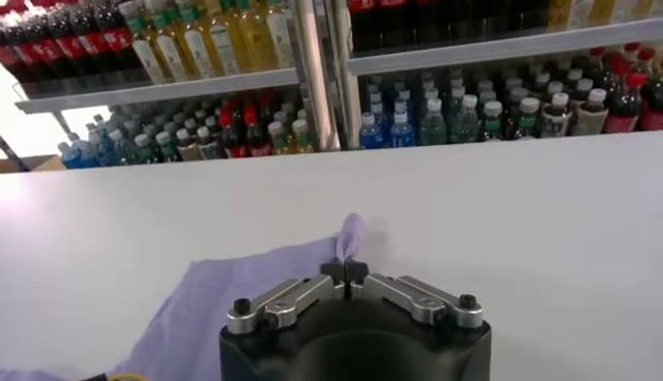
Question: Do you think pixel x=271, y=202 or pixel x=219, y=283 is closer to the camera? Format: JSON
Answer: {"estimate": "pixel x=219, y=283"}

Question: Is pixel x=638, y=265 farther from the camera than pixel x=93, y=228, or is it the other way around? Format: JSON
Answer: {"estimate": "pixel x=93, y=228"}

Question: Which is further into the scene, pixel x=228, y=296 or pixel x=127, y=121? Format: JSON
Answer: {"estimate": "pixel x=127, y=121"}

